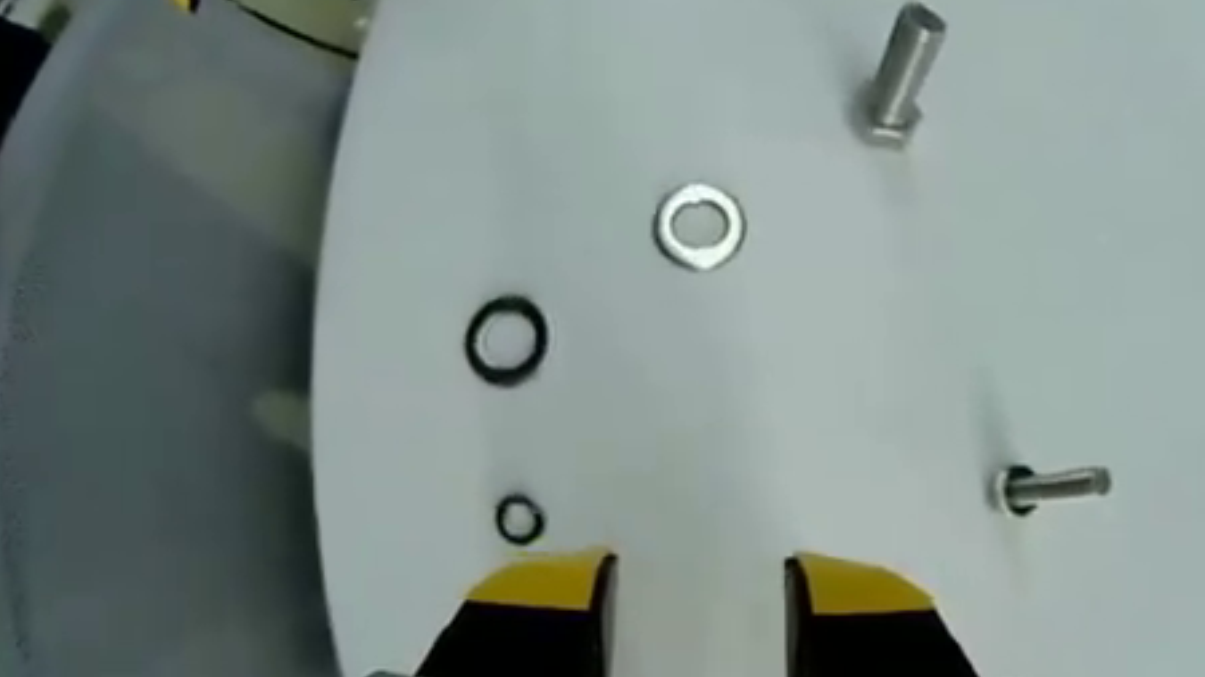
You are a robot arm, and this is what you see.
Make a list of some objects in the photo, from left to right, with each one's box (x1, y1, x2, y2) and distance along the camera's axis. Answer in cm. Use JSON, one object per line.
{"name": "silver metal washer", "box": [653, 182, 744, 273], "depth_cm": 21.4}
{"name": "metal bolt", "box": [860, 3, 945, 147], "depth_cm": 21.4}
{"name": "metal bolt", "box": [993, 466, 1111, 516], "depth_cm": 16.8}

